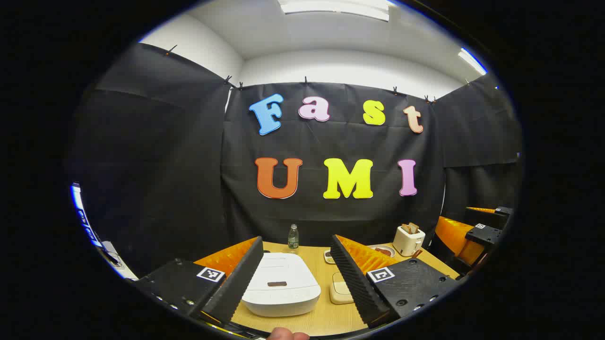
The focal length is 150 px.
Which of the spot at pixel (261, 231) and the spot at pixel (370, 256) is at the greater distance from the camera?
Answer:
the spot at pixel (261, 231)
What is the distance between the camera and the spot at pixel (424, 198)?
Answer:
78.1 cm
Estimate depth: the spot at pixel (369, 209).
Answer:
88.3 cm
